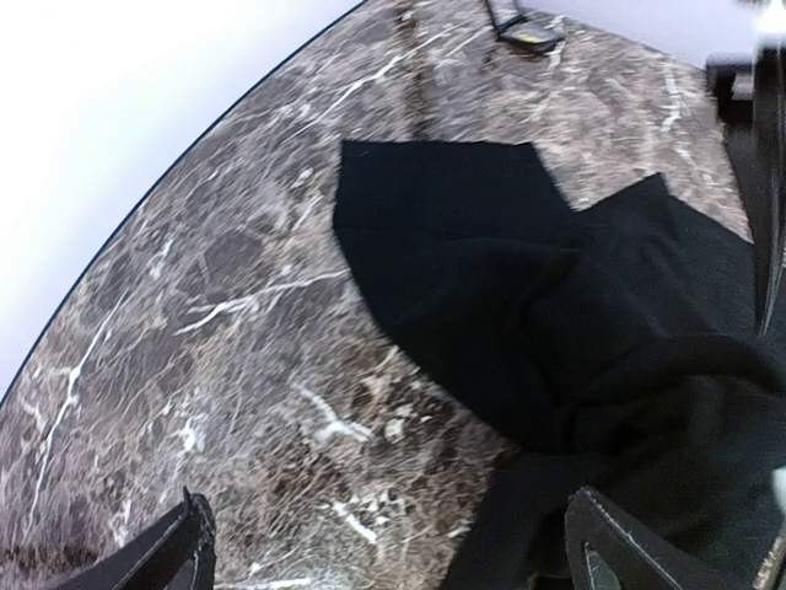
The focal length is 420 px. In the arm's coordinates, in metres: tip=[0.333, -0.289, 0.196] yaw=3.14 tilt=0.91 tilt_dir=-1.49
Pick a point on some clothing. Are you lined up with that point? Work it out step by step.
Clothing: at (591, 331)
Going straight down, the gripper lands at: (423, 508)
Error right in the picture ≈ 0.112 m
Error up in the picture ≈ 0.096 m
Picture right, in the arm's axes = (cos(yaw), sin(yaw)) = (cos(3.14), sin(3.14)) = (-1.000, 0.002)
Picture up, in the arm's axes = (-sin(yaw), cos(yaw)) = (-0.002, -1.000)
Move = error right * picture right + error up * picture up = 0.112 * (-1.000, 0.002) + 0.096 * (-0.002, -1.000) = (-0.112, -0.096) m
Target = tip + move = (0.333, -0.289) + (-0.112, -0.096) = (0.221, -0.385) m
Distance to move = sqrt((-0.112)^2 + (-0.096)^2) = 0.148 m
Lined up (within 0.02 m)? 0.148 >= 0.02, so no
